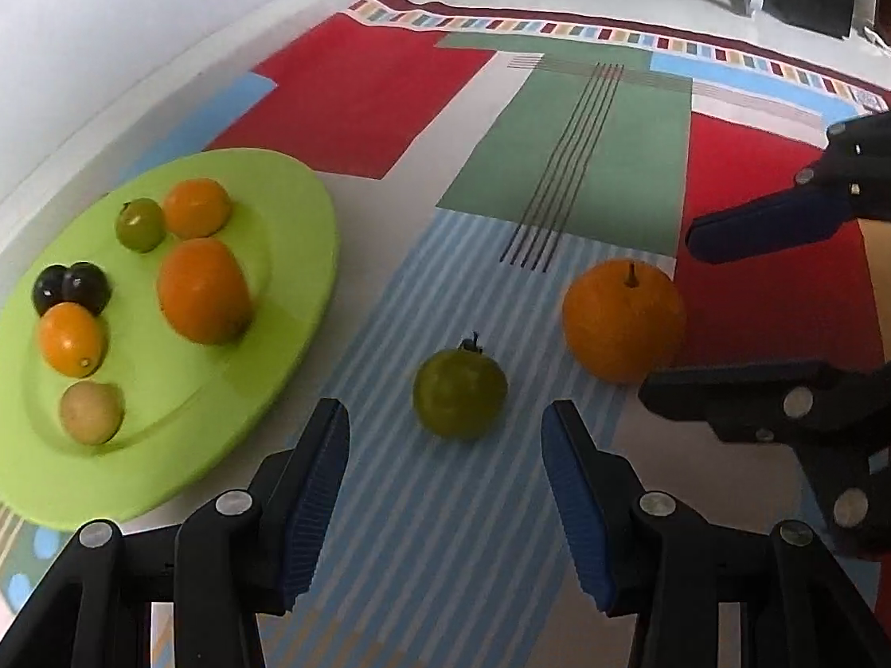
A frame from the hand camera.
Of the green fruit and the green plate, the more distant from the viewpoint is the green plate.
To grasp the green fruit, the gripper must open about 2.9 centimeters.
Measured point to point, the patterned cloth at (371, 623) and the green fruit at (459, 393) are 7.2 centimeters apart.
